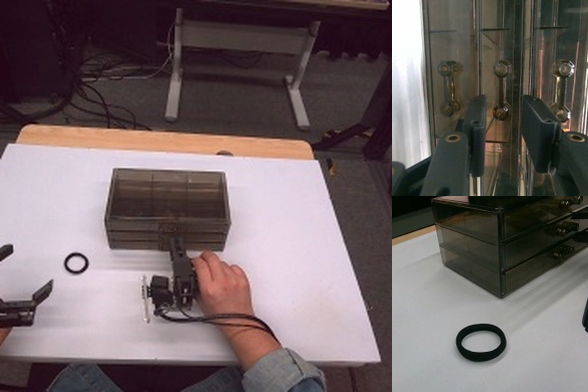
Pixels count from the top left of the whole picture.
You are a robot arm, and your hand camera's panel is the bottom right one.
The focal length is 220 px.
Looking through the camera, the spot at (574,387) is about 7in away.
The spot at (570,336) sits 8in from the camera.
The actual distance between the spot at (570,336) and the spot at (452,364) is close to 4in.
